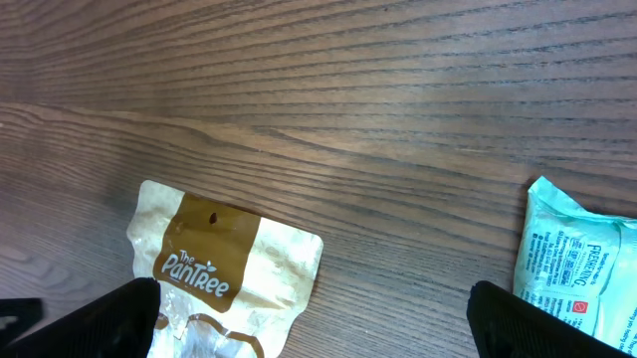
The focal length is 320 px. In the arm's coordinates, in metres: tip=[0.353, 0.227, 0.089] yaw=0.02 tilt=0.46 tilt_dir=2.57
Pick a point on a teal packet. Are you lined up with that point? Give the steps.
Teal packet: pixel (575, 265)
Where the gripper would land: (380, 212)
Gap right in the image ≈ 0.085 m
Gap up in the image ≈ -0.006 m
Image right, in the arm's axes = (cos(yaw), sin(yaw)) = (cos(0.02), sin(0.02)) = (1.000, 0.020)
Image up, in the arm's axes = (-sin(yaw), cos(yaw)) = (-0.020, 1.000)
Move = gap right × image right + gap up × image up = 0.085 × (1.000, 0.020) + (-0.006) × (-0.020, 1.000) = (0.085, -0.004) m
Goal = tip + move = (0.353, 0.227) + (0.085, -0.004) = (0.438, 0.223) m
Length of the move = √(0.085² + (-0.004)²) = 0.085 m
Lined up (within 0.02 m)? 0.085 ≥ 0.02, so no
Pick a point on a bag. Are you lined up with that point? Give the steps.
Bag: pixel (231, 262)
Where the gripper would land: (380, 212)
Gap right in the image ≈ -0.094 m
Gap up in the image ≈ -0.043 m
Image right, in the arm's axes = (cos(yaw), sin(yaw)) = (cos(0.02), sin(0.02)) = (1.000, 0.020)
Image up, in the arm's axes = (-sin(yaw), cos(yaw)) = (-0.020, 1.000)
Move = gap right × image right + gap up × image up = -0.094 × (1.000, 0.020) + (-0.043) × (-0.020, 1.000) = (-0.093, -0.045) m
Goal = tip + move = (0.353, 0.227) + (-0.093, -0.045) = (0.260, 0.182) m
Length of the move = √((-0.093)² + (-0.045)²) = 0.103 m
Lined up (within 0.02 m)? 0.103 ≥ 0.02, so no
